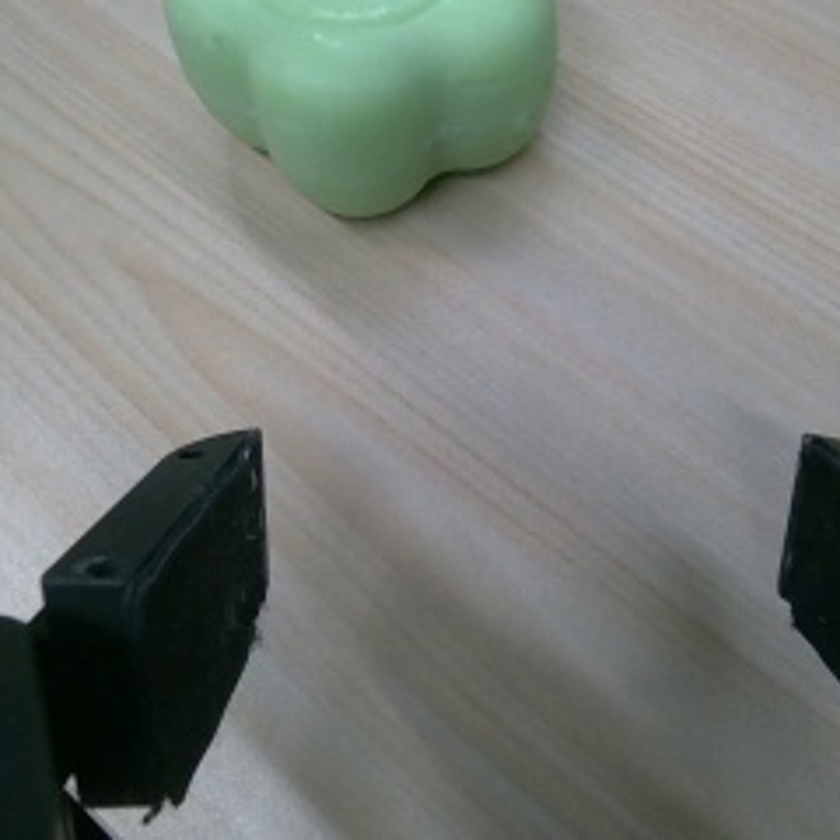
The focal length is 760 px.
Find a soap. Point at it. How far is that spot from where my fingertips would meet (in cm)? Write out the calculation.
Where the fingertips would meet: pixel (510, 463), depth ≈ 11.2 cm
Soap: pixel (365, 89), depth ≈ 11.2 cm
Forward = object depth - fingertip depth = 11.2 - 11.2 = 0.0 cm
Right of the fingertips ≈ -2.1 cm
Down from the fingertips ≈ -5.5 cm
Total distance = √(forward² + right² + down²) = √(0.0² + (-2.1)² + (-5.5)²) = 5.9 cm
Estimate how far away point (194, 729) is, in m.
0.073
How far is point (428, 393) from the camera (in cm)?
13.3
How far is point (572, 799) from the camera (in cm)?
11.3
